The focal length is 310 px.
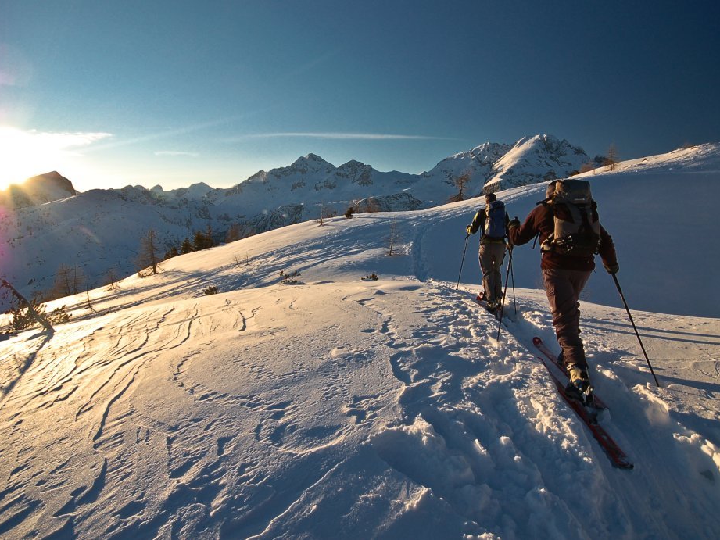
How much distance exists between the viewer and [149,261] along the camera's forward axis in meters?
33.2

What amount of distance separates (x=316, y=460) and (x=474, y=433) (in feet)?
4.71

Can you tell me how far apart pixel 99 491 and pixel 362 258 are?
11112 millimetres

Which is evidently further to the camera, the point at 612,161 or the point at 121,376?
the point at 612,161

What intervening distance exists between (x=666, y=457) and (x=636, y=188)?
14.5m

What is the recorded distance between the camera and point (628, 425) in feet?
10.6

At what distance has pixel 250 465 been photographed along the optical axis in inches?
98.6

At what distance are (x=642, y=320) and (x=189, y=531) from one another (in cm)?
700

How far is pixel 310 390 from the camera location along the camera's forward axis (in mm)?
3438

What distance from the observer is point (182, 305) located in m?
8.07

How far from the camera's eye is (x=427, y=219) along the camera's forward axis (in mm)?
17599

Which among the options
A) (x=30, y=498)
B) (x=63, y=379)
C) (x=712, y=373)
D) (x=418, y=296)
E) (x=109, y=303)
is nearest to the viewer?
(x=30, y=498)

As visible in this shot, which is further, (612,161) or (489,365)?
(612,161)

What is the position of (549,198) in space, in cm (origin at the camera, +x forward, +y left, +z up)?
(412, -251, 95)

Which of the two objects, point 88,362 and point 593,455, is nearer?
point 593,455

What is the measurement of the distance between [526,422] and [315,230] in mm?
17222

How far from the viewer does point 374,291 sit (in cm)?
780

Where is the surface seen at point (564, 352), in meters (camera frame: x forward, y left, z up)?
(3.81, -2.50, -1.01)

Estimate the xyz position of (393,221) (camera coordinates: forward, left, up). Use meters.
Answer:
(18.18, -1.95, 2.79)

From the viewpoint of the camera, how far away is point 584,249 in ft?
12.3

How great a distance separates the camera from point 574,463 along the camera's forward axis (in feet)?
8.51

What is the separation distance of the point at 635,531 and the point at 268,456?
2839mm

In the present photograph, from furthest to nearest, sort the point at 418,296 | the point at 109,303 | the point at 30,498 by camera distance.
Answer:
the point at 109,303
the point at 418,296
the point at 30,498
